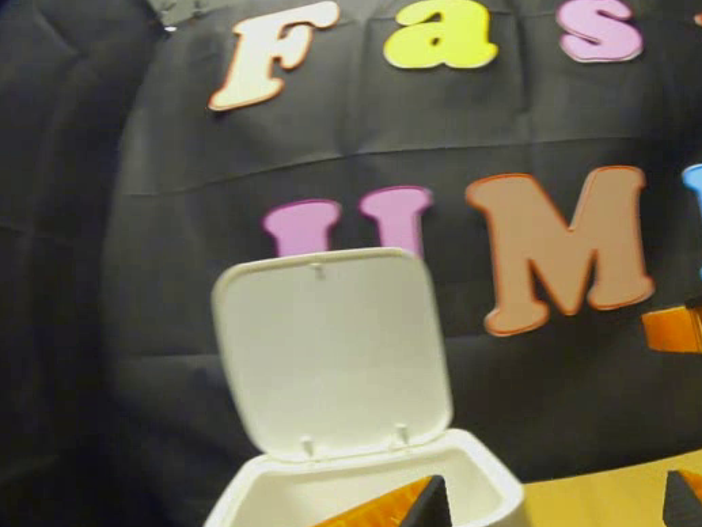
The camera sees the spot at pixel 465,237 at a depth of 68.0 cm.
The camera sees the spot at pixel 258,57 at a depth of 84.7 cm.
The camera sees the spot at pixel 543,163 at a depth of 66.0 cm.
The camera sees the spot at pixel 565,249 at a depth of 63.6 cm.
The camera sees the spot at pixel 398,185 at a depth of 71.4 cm.
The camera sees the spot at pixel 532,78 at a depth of 68.8 cm.
